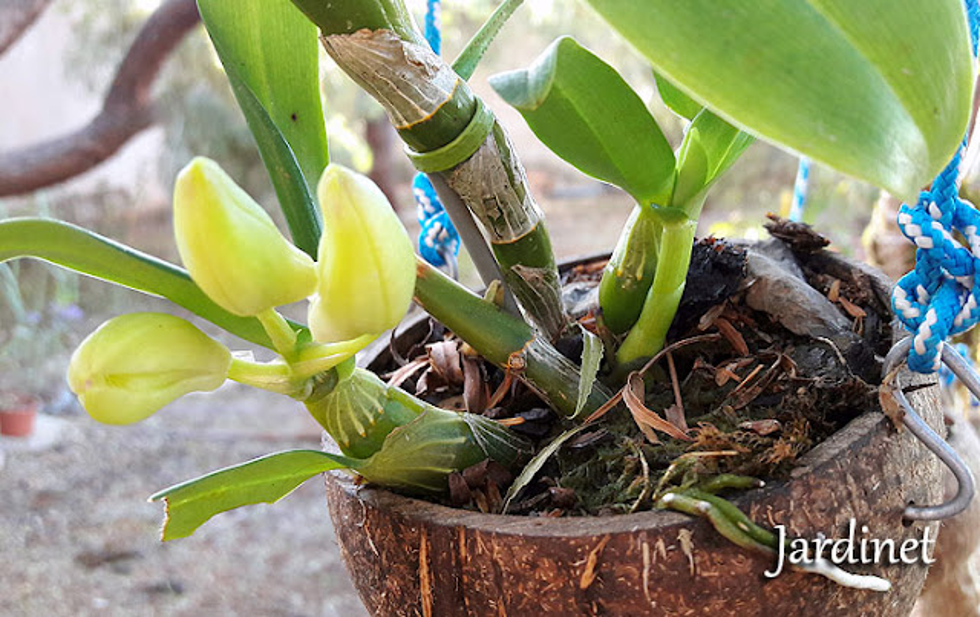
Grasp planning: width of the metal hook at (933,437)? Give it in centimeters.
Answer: 1.3 cm
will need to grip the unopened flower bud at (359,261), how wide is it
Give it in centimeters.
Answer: 1.5 cm
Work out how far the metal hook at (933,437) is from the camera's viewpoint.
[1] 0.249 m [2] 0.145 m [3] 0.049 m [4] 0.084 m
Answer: [1] 0.249 m
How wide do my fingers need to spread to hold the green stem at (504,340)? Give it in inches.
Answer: 0.4 in
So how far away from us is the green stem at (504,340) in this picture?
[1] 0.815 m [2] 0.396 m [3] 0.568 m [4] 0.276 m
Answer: [4] 0.276 m
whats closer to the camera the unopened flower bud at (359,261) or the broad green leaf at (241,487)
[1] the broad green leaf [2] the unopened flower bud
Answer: [2] the unopened flower bud
